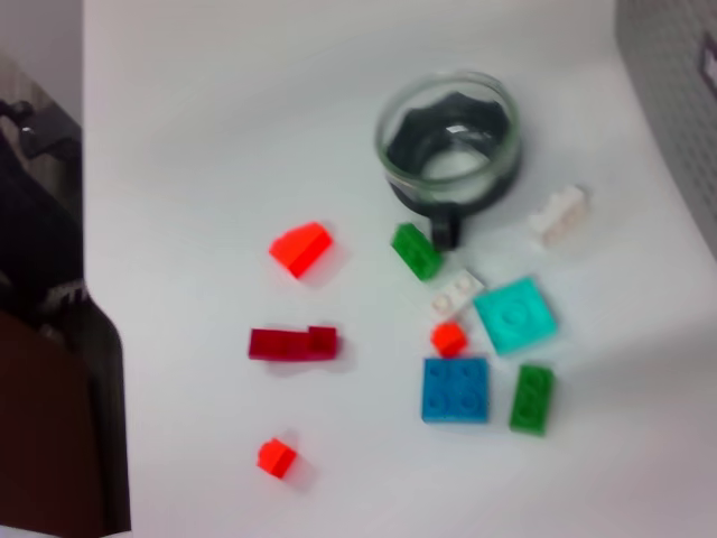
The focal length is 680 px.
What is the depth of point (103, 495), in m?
1.136
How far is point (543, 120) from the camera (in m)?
0.396
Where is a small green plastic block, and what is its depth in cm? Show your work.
Position in the image: (411, 246)
Endpoints: (398, 229), (435, 274)
Span in pixels = sqrt((435 - 398)**2 + (274 - 229)**2) = 58 px
True span ~ 3.3 cm
Distance = focal length * true span / span in pixels = 680 * 3.3 / 58 = 38.7 cm
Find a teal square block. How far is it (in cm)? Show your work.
Position in the image: (517, 316)
Endpoints: (485, 328), (545, 304)
Span in pixels = sqrt((545 - 485)**2 + (328 - 304)**2) = 65 px
True span ~ 3.1 cm
Distance = focal length * true span / span in pixels = 680 * 3.1 / 65 = 32.4 cm
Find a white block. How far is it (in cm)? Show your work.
Position in the image: (566, 207)
Endpoints: (537, 234), (582, 193)
Span in pixels = sqrt((582 - 537)**2 + (234 - 193)**2) = 61 px
True span ~ 3.3 cm
Distance = focal length * true span / span in pixels = 680 * 3.3 / 61 = 36.8 cm
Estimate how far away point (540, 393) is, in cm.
31.9
